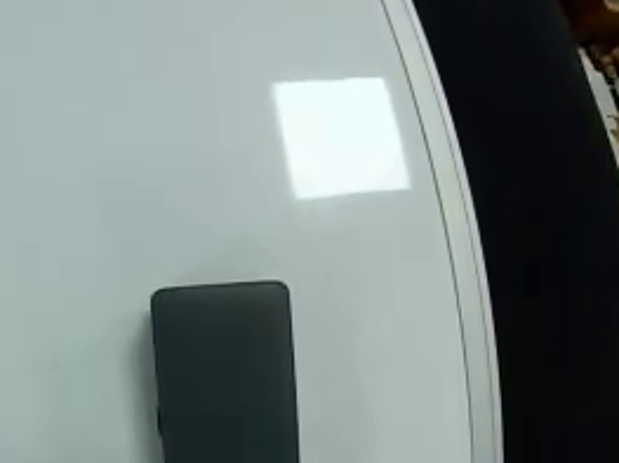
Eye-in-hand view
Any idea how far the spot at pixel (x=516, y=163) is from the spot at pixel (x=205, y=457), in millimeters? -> 205 mm
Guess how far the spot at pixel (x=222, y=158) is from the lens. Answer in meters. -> 0.210 m
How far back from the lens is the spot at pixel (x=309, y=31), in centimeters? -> 23.4 cm
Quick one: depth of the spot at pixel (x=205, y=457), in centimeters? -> 14.7 cm
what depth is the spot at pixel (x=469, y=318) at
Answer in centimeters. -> 21.9 cm
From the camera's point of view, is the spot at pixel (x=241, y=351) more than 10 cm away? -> yes
